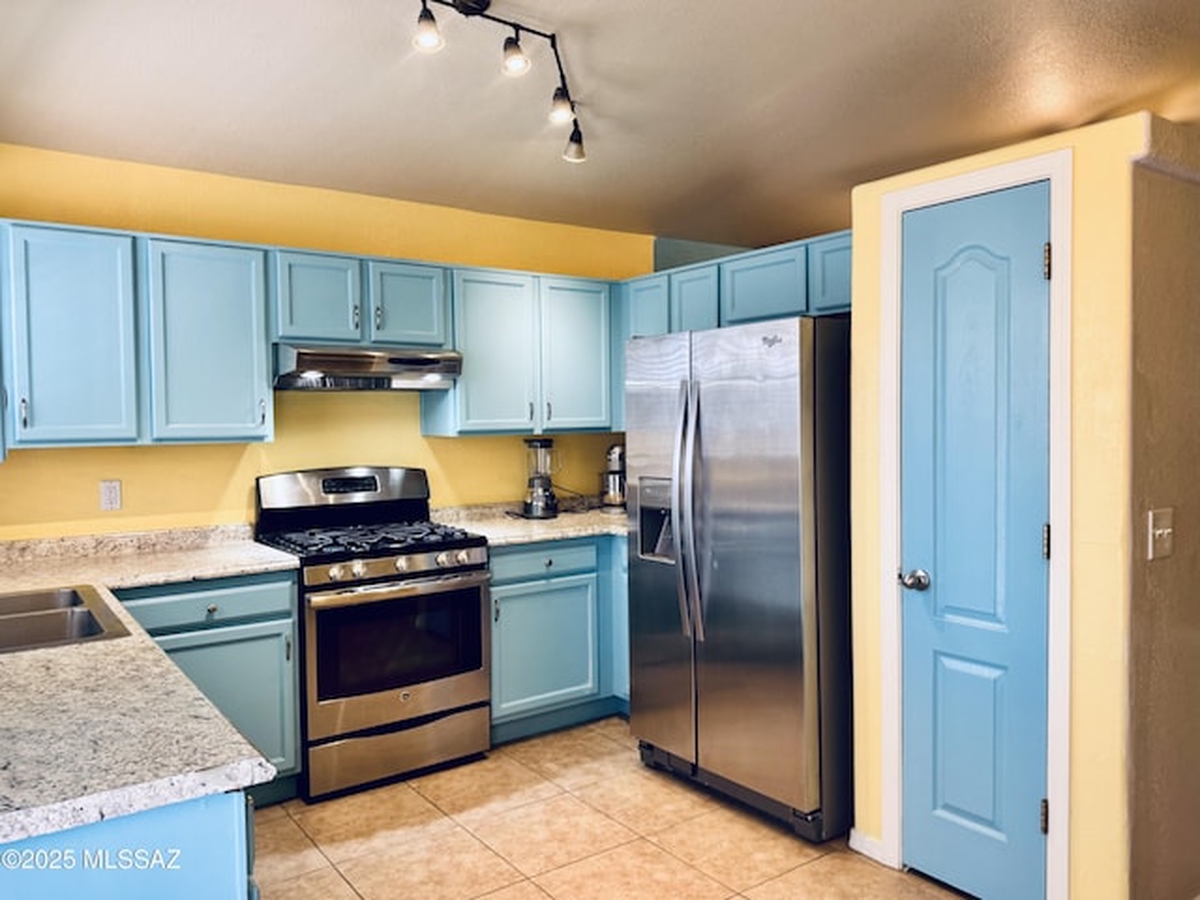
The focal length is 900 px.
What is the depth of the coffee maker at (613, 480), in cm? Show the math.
Opposite edges: (614, 443), (613, 508)
True span ≈ 33.9 cm
Span in pixels = sqrt((614 - 613)^2 + (508 - 443)^2) = 65 px
Depth = focal length * true span / span in pixels = 900 * 33.9 / 65 = 469.4 cm
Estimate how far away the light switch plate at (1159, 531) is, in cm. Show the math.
Opposite edges: (1159, 508), (1159, 559)
True span ≈ 13.2 cm
Span in pixels = 559 - 508 = 51 px
Depth = focal length * true span / span in pixels = 900 * 13.2 / 51 = 232.9 cm
